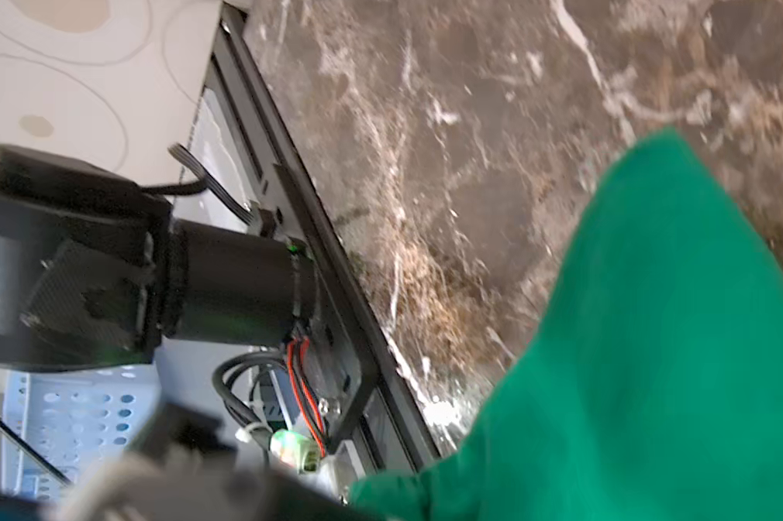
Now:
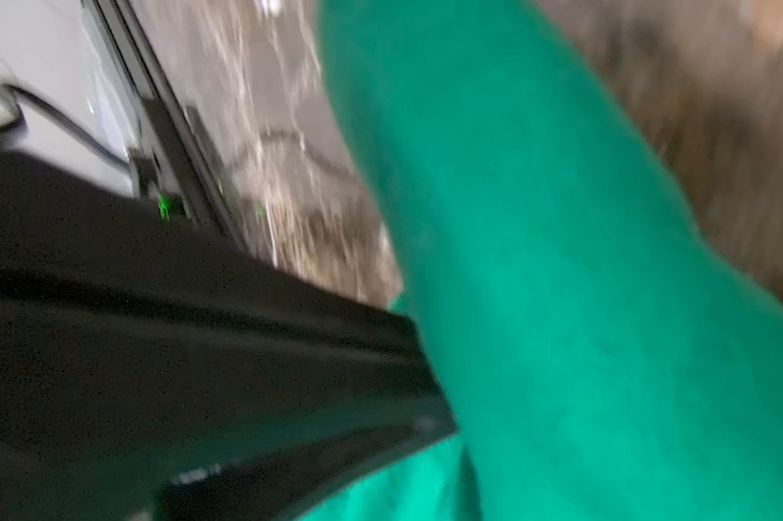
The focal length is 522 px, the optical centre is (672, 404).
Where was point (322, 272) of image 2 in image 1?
[450, 306]
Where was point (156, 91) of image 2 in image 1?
[283, 161]
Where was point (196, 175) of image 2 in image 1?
[315, 227]
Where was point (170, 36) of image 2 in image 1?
[314, 123]
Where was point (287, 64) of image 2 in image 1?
[451, 159]
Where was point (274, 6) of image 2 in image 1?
[448, 118]
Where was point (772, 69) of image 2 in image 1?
out of view
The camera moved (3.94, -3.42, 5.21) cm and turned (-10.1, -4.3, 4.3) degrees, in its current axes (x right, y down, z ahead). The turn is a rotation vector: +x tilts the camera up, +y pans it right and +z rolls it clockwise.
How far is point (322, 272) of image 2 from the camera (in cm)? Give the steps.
Match in image 1: (450, 306)
Lens distortion: small, but non-square pixels can throw off triangulation
Depth by eye ~ 19.9 cm
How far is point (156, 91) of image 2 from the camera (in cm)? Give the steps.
Match in image 1: (283, 161)
Lens distortion: small, but non-square pixels can throw off triangulation
Depth by eye ~ 30.4 cm
